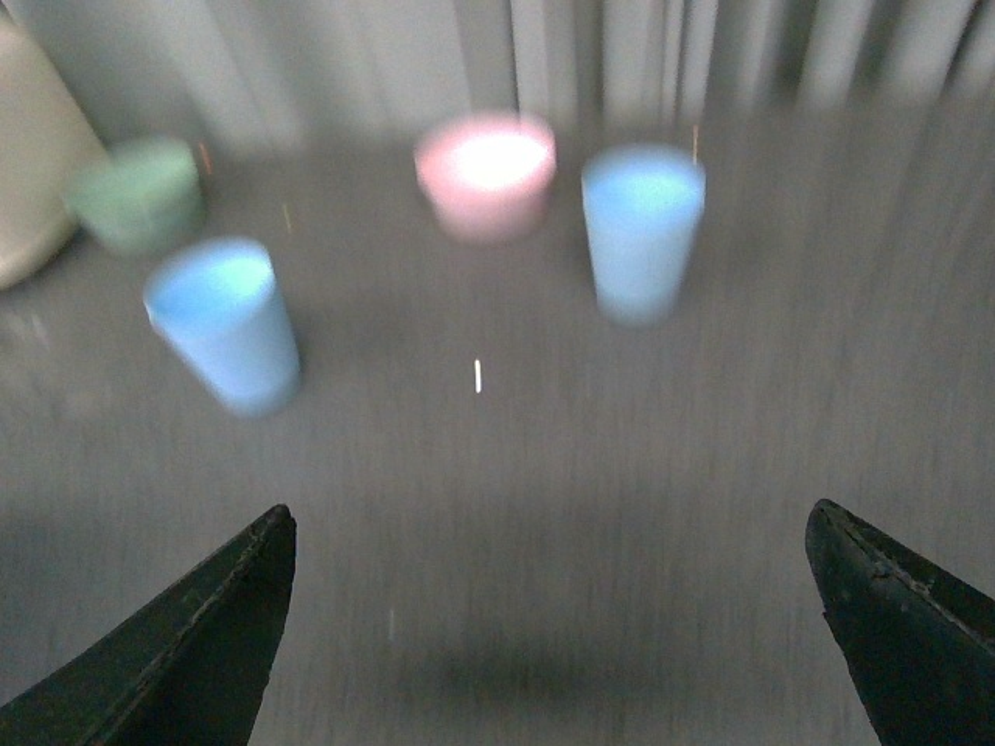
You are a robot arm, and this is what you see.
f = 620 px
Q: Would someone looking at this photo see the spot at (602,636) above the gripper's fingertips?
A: no
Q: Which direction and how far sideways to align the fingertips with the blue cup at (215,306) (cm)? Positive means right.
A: -19.3
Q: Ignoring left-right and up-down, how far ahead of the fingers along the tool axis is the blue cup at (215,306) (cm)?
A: 29.5
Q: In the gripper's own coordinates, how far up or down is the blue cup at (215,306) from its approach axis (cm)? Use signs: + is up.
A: -9.0
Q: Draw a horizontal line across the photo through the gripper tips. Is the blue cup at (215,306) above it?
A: yes
